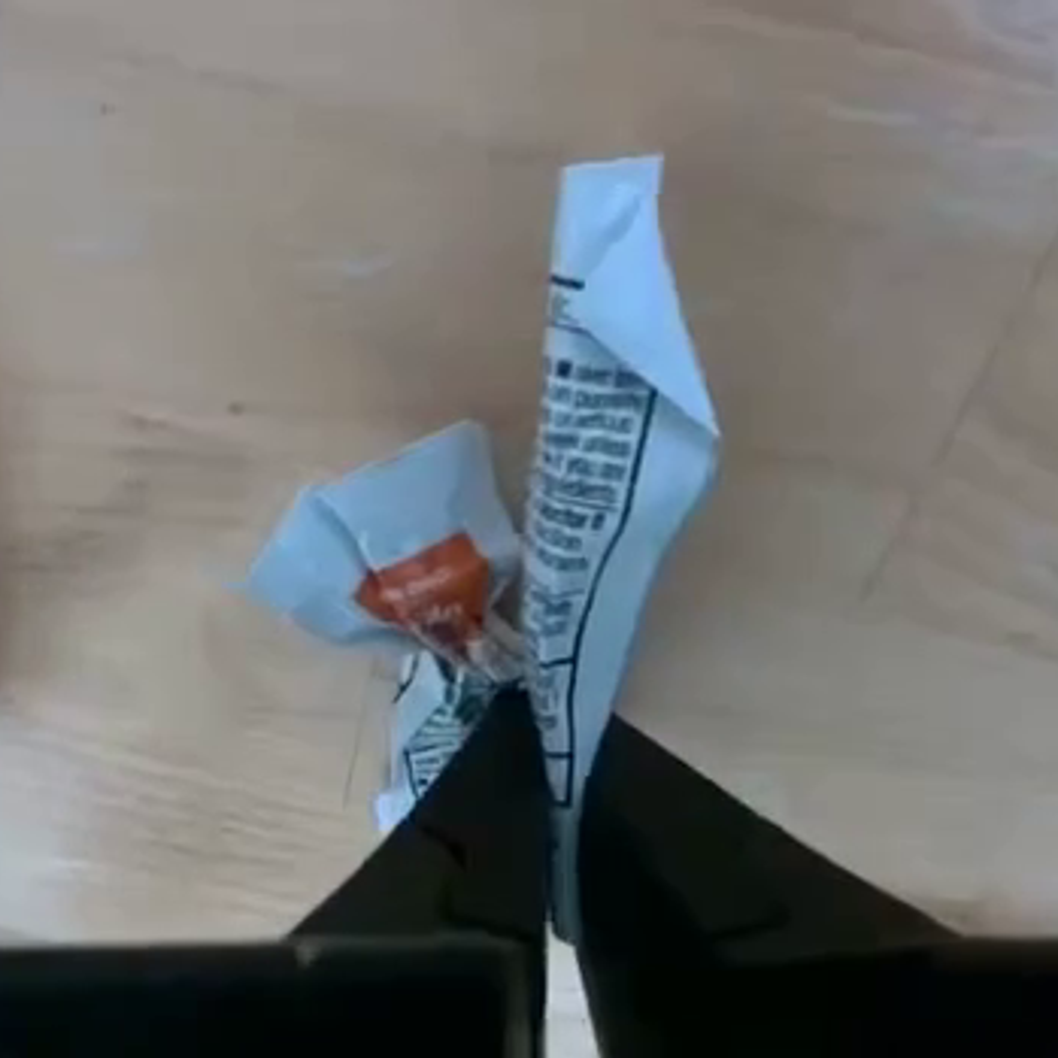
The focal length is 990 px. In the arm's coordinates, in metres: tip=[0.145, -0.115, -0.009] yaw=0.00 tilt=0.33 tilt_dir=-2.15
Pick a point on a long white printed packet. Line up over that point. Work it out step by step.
Long white printed packet: pixel (619, 456)
Where the gripper would land: (538, 728)
Gap right in the image ~ 0.005 m
Gap up in the image ~ 0.041 m
Image right, in the arm's axes = (cos(yaw), sin(yaw)) = (cos(0.00), sin(0.00)) = (1.000, 0.000)
Image up, in the arm's axes = (-sin(yaw), cos(yaw)) = (0.000, 1.000)
Move = gap right * image right + gap up * image up = 0.005 * (1.000, 0.000) + 0.041 * (0.000, 1.000) = (0.005, 0.041) m
New position = tip + move = (0.145, -0.115) + (0.005, 0.041) = (0.150, -0.074) m
Distance to move = sqrt(0.005**2 + 0.041**2) = 0.041 m
Lined up already (within 0.02 m)? 0.041 >= 0.02, so no
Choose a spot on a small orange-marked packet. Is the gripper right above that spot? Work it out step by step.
Small orange-marked packet: pixel (456, 641)
Where the gripper would land: (538, 728)
Gap right in the image ~ -0.008 m
Gap up in the image ~ 0.018 m
Image right, in the arm's axes = (cos(yaw), sin(yaw)) = (cos(0.00), sin(0.00)) = (1.000, 0.000)
Image up, in the arm's axes = (-sin(yaw), cos(yaw)) = (0.000, 1.000)
Move = gap right * image right + gap up * image up = -0.008 * (1.000, 0.000) + 0.018 * (0.000, 1.000) = (-0.008, 0.018) m
New position = tip + move = (0.145, -0.115) + (-0.008, 0.018) = (0.137, -0.097) m
Distance to move = sqrt((-0.008)**2 + 0.018**2) = 0.01970 m
Lined up (within 0.02 m)? 0.01970 < 0.02, so yes
